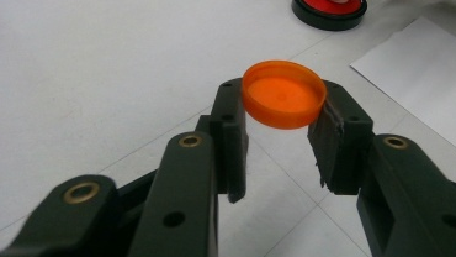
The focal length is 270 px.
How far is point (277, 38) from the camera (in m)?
0.226
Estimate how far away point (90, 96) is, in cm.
17.7
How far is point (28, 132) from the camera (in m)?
0.159
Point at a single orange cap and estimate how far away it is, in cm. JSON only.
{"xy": [284, 94], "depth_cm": 10.2}
